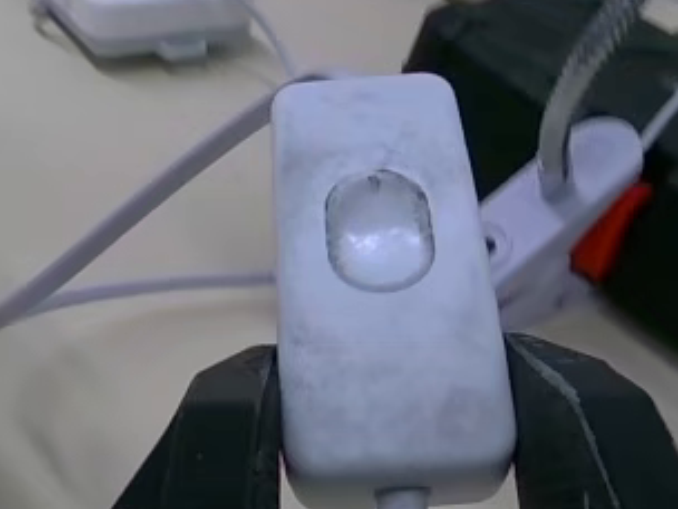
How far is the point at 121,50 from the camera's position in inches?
16.46

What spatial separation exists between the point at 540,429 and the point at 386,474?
16 millimetres

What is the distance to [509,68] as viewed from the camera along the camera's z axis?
35.9 cm

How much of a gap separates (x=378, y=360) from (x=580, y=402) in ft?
0.08

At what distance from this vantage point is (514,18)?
39.8cm

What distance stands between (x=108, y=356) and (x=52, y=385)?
2.0 centimetres

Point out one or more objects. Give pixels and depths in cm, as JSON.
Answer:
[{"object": "switch", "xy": [384, 280], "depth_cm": 9.8}]

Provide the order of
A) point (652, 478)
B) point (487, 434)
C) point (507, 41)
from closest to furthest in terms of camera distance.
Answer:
point (652, 478) → point (487, 434) → point (507, 41)

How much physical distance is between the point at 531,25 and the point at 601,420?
348 millimetres

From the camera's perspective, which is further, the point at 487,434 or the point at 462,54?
the point at 462,54

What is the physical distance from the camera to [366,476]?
8.9 centimetres

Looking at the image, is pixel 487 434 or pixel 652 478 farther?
pixel 487 434

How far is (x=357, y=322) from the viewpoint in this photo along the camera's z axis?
95 millimetres

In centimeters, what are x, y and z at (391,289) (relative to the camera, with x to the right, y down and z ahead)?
(0.6, 0.4, 9.7)

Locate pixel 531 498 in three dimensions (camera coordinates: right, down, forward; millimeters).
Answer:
(18, 23, 84)

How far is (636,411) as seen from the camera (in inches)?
2.96

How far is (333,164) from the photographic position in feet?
0.35

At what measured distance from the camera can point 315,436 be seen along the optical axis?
0.09m
